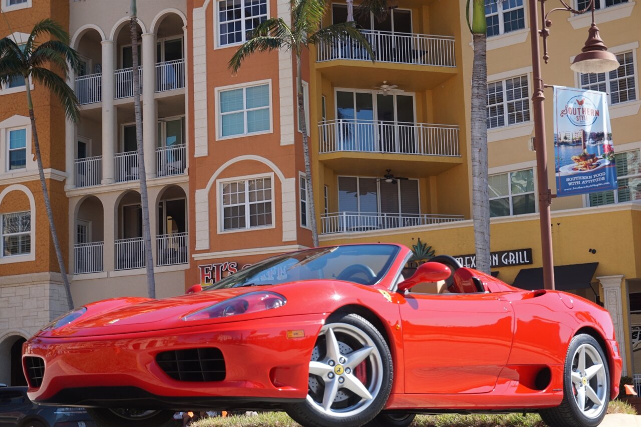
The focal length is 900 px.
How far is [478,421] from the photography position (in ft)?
26.7

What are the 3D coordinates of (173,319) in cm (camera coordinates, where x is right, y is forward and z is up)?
(-89, 548, -64)

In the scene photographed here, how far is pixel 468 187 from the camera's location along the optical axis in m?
30.8

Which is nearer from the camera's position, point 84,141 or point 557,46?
point 557,46

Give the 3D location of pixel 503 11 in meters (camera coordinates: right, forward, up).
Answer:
(6.20, 30.62, 6.83)

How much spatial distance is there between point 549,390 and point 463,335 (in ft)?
3.40

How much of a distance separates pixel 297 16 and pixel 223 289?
20927mm

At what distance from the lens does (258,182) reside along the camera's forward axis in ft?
97.0

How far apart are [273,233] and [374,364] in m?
23.2

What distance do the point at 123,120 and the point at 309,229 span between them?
10.3 metres

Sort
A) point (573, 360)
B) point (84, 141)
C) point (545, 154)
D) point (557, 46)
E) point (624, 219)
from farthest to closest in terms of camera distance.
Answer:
point (84, 141) > point (557, 46) > point (624, 219) > point (545, 154) > point (573, 360)

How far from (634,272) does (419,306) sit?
1997 centimetres

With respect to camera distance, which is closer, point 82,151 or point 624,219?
point 624,219

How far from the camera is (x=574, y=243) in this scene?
2541 cm

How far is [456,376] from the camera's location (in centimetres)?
625

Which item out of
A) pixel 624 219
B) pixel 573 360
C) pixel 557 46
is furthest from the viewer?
pixel 557 46

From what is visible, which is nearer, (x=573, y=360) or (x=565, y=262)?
(x=573, y=360)

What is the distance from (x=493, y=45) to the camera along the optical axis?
100ft

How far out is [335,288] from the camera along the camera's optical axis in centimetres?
565

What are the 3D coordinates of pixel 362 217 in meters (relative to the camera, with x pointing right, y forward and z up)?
(1.43, 30.64, -0.14)

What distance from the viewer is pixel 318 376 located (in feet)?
18.1

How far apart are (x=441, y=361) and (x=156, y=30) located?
97.2 feet

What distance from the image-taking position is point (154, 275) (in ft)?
104
